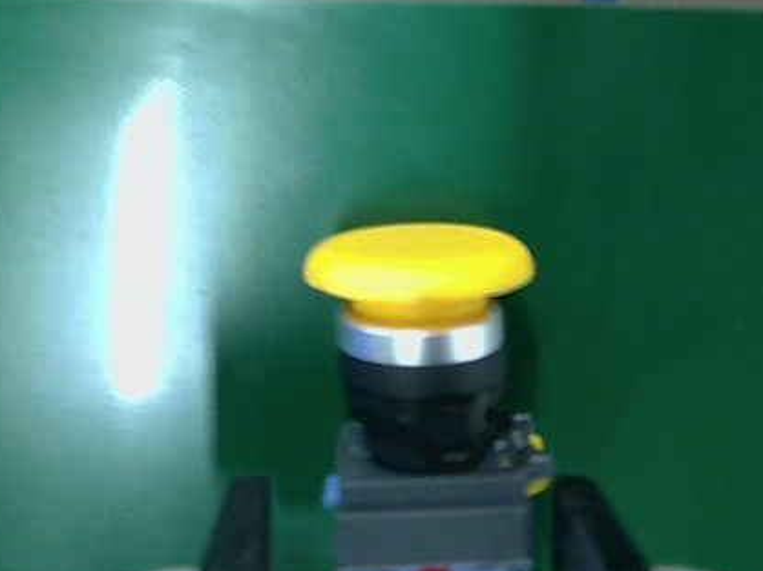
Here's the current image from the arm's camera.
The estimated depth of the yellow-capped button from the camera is 14.7 cm.
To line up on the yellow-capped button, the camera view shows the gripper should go up.
